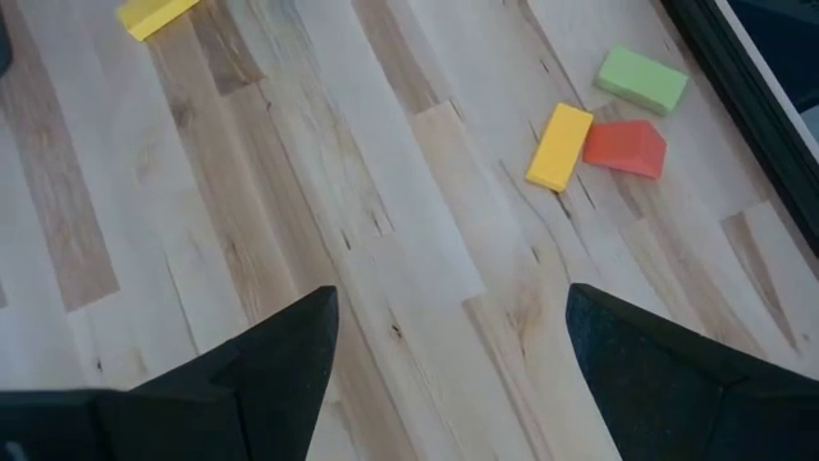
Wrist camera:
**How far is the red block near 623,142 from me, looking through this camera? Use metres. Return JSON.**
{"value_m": 0.302}

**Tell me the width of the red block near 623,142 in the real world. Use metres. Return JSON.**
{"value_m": 0.035}

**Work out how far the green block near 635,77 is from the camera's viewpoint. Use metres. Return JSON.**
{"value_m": 0.311}

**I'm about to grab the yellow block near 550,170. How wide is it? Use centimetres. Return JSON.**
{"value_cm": 2.9}

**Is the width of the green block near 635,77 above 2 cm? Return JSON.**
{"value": true}

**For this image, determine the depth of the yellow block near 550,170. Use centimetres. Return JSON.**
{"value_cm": 30.5}

